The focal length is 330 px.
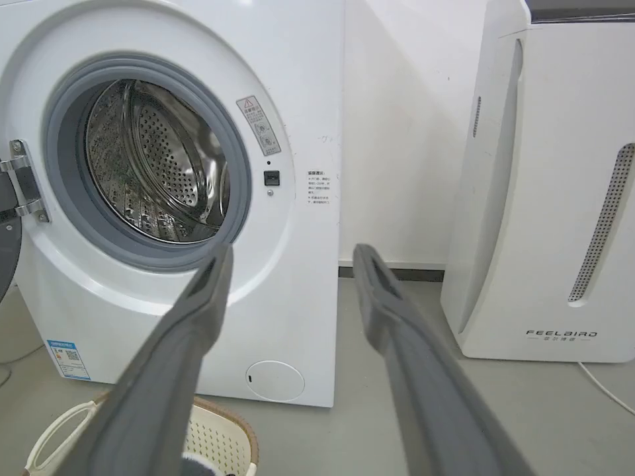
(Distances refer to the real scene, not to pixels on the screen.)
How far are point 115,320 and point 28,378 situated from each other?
1.261ft

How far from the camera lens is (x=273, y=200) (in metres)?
0.48

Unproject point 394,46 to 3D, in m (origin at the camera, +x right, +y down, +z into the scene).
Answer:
(0.189, -0.474, 0.814)

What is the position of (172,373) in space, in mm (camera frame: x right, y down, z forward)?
(-31, 29, 67)

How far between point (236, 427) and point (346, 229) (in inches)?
25.81

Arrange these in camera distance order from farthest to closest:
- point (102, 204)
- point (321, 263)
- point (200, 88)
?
1. point (102, 204)
2. point (321, 263)
3. point (200, 88)

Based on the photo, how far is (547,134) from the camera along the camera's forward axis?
543mm

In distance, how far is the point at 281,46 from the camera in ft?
1.23

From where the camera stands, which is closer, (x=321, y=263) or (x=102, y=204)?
(x=321, y=263)

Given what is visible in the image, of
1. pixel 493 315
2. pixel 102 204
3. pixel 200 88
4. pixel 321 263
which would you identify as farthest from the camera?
pixel 493 315

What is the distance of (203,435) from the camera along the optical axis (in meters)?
0.51

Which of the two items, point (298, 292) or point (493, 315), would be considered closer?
point (298, 292)

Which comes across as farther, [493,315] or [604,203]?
[493,315]

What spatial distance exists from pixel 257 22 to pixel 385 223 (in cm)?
72.3

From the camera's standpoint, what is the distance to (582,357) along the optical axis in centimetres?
75.2

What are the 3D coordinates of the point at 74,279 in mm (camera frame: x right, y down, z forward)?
(-440, 76, 548)

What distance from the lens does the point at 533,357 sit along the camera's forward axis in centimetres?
76.7

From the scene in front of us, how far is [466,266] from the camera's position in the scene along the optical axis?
76.0cm

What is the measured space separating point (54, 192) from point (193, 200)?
40.3 cm

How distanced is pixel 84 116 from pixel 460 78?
83.4cm

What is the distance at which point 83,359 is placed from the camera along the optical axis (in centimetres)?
63.7

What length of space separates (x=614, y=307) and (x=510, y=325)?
0.19 m

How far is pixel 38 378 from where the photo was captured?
707 mm
